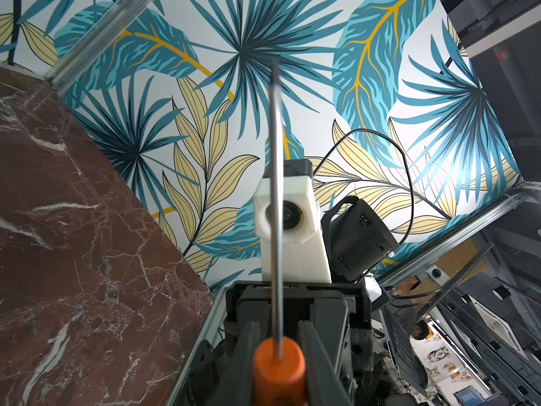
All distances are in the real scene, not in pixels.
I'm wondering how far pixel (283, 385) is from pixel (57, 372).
Close to 16.1 in.
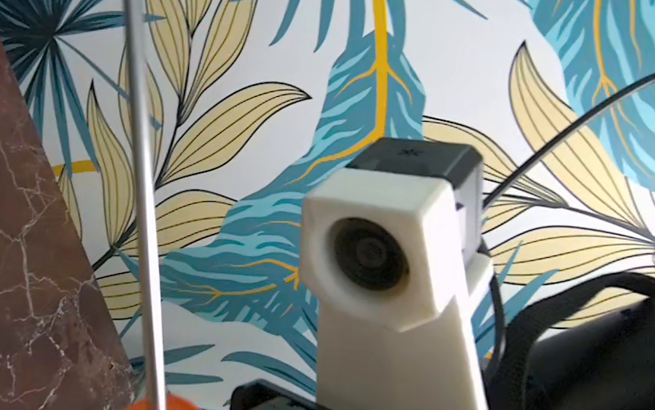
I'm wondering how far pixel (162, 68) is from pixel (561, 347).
Close to 23.0 in.
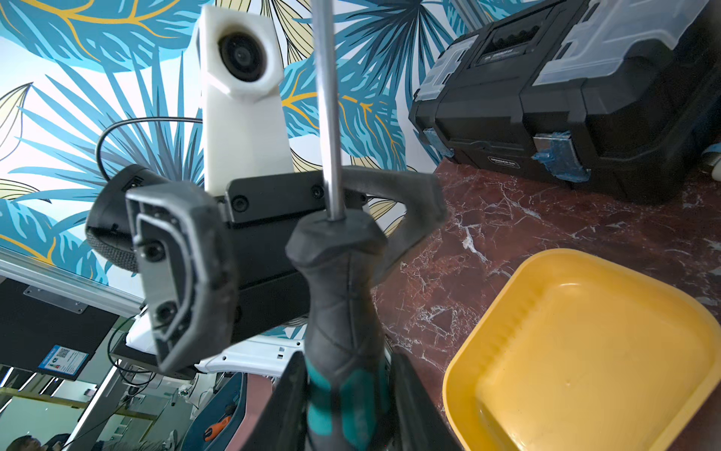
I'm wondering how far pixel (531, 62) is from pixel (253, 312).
Close to 16.2 in.
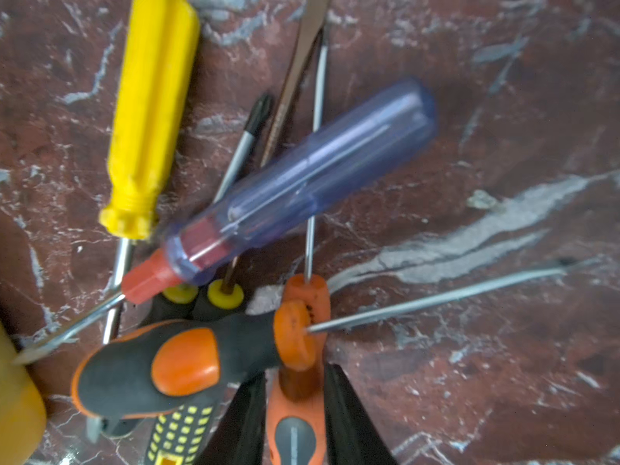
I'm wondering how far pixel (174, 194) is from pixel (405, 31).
Close to 3.6 in.
